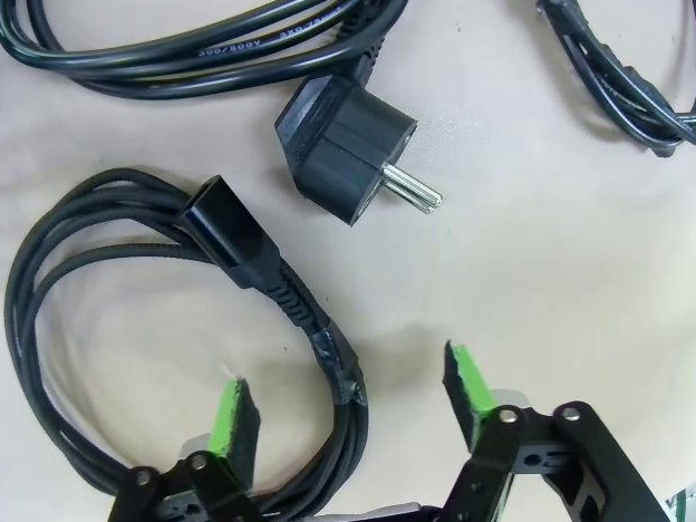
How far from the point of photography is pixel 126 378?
0.502 ft

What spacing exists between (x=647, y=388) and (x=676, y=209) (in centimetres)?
11.9

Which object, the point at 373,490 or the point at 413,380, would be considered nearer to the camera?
the point at 413,380

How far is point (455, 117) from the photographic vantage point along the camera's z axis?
0.136 metres

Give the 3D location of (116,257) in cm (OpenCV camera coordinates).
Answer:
(-8.4, -0.2, 13.1)

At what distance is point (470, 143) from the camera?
0.140 meters

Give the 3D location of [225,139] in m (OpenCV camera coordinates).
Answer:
(-0.041, -0.041, 0.129)

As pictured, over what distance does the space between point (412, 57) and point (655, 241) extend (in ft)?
0.502

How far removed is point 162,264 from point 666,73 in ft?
0.793

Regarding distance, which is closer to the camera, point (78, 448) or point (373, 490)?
point (78, 448)

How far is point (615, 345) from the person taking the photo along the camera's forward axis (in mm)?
182

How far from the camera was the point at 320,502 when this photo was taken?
0.548 ft

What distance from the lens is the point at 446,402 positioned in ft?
0.579

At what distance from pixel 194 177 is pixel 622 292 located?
201 mm

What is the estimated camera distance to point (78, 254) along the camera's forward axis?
128mm

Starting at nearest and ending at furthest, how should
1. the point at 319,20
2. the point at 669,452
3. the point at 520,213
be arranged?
the point at 319,20 < the point at 520,213 < the point at 669,452

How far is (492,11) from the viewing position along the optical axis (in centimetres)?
12.4

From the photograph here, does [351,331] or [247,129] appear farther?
[351,331]

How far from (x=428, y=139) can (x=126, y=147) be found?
0.107 m

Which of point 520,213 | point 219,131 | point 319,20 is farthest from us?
point 520,213

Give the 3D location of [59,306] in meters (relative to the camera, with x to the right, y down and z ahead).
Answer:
(-0.121, 0.018, 0.139)

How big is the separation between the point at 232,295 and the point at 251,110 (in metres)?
0.067

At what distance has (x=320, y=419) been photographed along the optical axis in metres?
0.171
